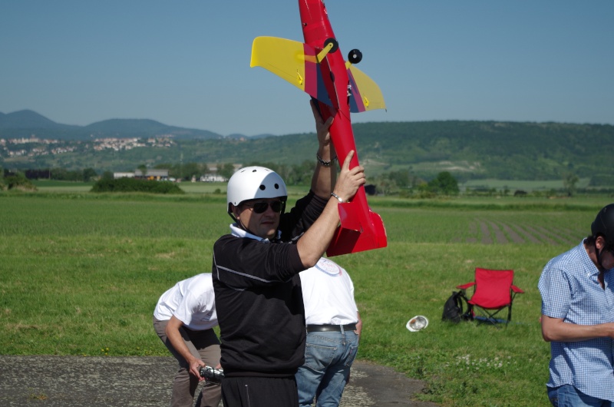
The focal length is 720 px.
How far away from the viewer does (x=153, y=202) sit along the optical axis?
7138cm

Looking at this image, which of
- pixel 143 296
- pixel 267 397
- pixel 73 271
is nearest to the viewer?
pixel 267 397

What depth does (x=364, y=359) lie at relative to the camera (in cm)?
941

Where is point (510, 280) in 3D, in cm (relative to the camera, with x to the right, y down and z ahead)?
(357, 136, 1262)

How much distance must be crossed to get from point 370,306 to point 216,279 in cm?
1042

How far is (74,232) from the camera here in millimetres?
32969

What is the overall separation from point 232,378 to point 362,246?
950 mm

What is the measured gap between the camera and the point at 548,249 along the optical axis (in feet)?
88.1

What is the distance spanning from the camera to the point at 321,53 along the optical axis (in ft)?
12.3

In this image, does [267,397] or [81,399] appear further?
[81,399]

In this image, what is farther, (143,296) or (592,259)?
(143,296)

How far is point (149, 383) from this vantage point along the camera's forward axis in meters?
7.86

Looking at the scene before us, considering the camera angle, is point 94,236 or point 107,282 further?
point 94,236

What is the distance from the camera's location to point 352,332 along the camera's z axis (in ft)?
16.4

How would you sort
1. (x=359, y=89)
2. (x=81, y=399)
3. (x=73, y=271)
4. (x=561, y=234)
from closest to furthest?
(x=359, y=89)
(x=81, y=399)
(x=73, y=271)
(x=561, y=234)

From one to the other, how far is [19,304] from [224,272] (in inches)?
400

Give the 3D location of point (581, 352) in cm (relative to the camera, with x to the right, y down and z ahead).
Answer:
(152, 83, 398)

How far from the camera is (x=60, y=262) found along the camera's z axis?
17953 mm

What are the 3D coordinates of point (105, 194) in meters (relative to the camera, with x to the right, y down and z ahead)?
(-21.86, -0.96, 77.81)

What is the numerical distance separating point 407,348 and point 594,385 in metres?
6.32

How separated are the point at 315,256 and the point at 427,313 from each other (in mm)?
10246

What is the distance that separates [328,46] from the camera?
377cm

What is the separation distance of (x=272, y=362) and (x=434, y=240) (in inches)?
1306
